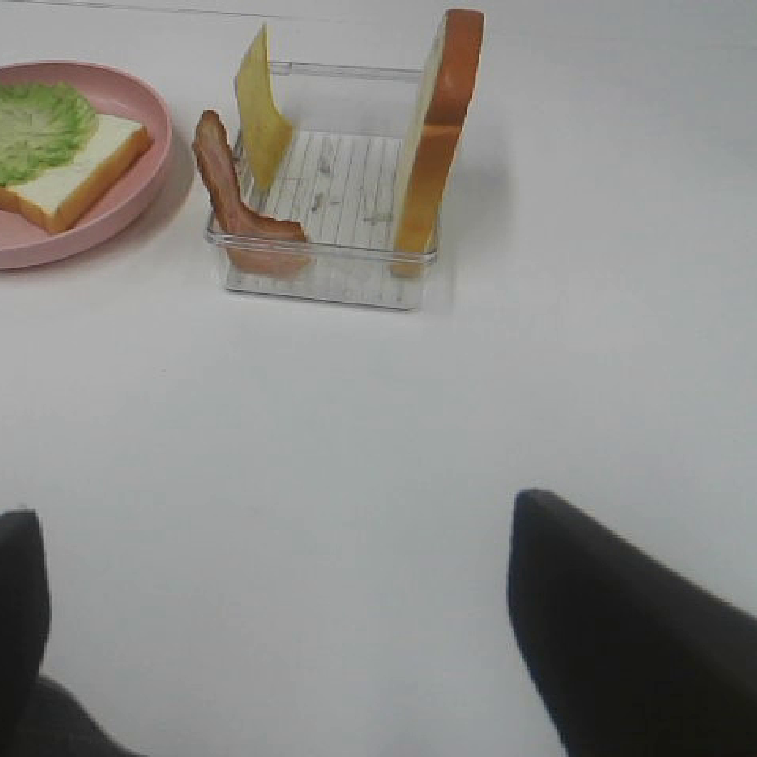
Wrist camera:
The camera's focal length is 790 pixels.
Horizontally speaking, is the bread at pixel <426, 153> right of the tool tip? Yes.
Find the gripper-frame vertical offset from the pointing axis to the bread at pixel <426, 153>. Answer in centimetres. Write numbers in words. Up: two centimetres.
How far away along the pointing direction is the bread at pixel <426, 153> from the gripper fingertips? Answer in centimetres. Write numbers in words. Thirty-two centimetres.
